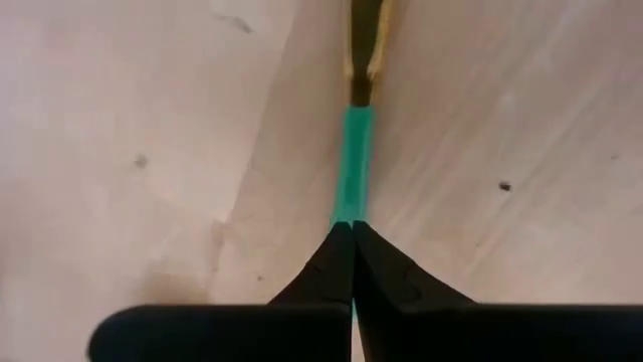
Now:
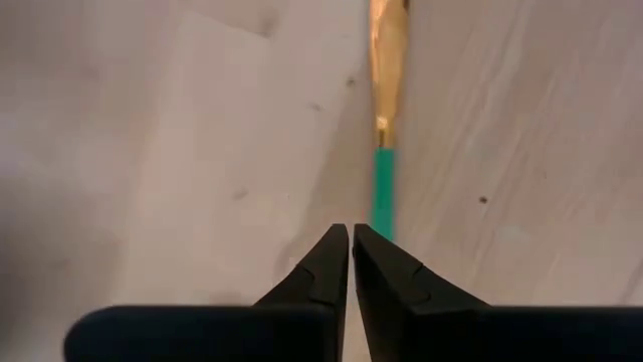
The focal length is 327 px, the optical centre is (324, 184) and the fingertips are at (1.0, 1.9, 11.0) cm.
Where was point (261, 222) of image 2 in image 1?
[179, 199]
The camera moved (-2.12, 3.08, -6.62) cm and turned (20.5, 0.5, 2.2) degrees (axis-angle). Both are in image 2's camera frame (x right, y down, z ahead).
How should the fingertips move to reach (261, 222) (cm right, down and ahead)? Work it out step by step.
Match in image 1: (179, 199)
Lens distortion: small
Without the rotation = (179, 199) rotated by (-20.5, -0.5, -2.2) degrees = (165, 330)
Shift in y = 330 - 222 = 108 px
Pixels from centre = 330 - 184 = 146 px
Depth = (focal length · move down - pixels from centre · move ahead) / shift = (327 · 3.08 - 146 · (-6.62)) / 108 = (1007.16 - (-966.52)) / 108 = 1973.68 / 108 = 18.3 cm
Right of the camera = (x - centre x) · depth / focal length = (261 - 324) · 18.3 / 327 = -3.5 cm
Down from the camera = (y - centre y) · depth / focal length = (222 - 184) · 18.3 / 327 = 2.1 cm
From the fingertips = (right, down, depth) - fingertips = (-3.5, 2.1, 18.3) - (1.0, 1.9, 11.0) = (-4.5, 0.2, 7.3) cm
Would the fingertips close on that exact spot? no
